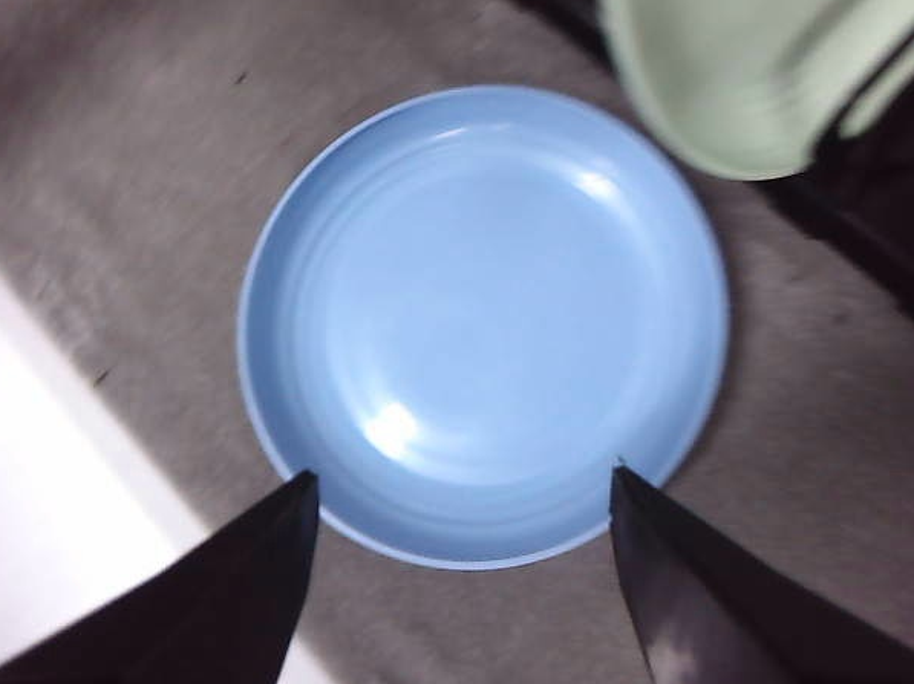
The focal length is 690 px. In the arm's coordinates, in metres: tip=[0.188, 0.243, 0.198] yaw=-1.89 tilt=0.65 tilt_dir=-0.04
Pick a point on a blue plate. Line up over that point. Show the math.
Blue plate: at (484, 314)
Spot straight below the gripper: (542, 499)
Gap right in the picture ~ -0.024 m
Gap up in the picture ~ 0.079 m
Picture right, in the arm's axes = (cos(yaw), sin(yaw)) = (cos(-1.89), sin(-1.89)) = (-0.314, -0.949)
Picture up, in the arm's axes = (-sin(yaw), cos(yaw)) = (0.949, -0.314)
Move = gap right * picture right + gap up * picture up = -0.024 * (-0.314, -0.949) + 0.079 * (0.949, -0.314) = (0.083, -0.002) m
New position = tip + move = (0.188, 0.243) + (0.083, -0.002) = (0.271, 0.241) m
Distance to move = sqrt(0.083**2 + (-0.002)**2) = 0.083 m
Lined up to begin with (within 0.02 m)? 0.083 >= 0.02, so no
